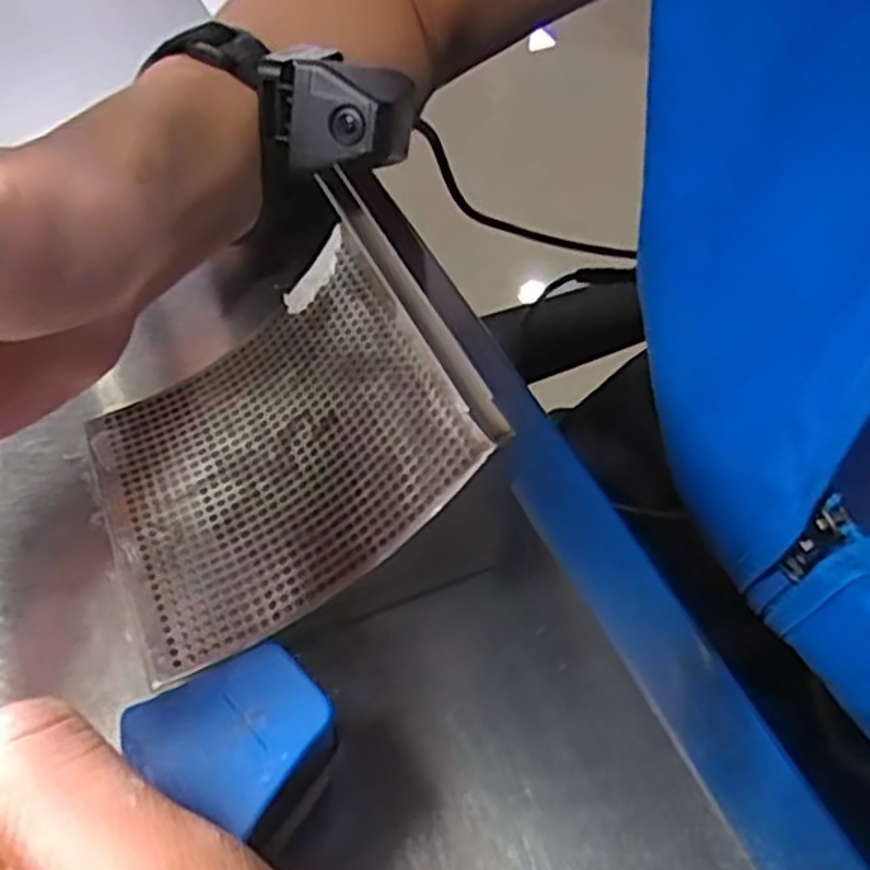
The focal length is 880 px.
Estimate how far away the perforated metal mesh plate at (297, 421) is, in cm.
24.8
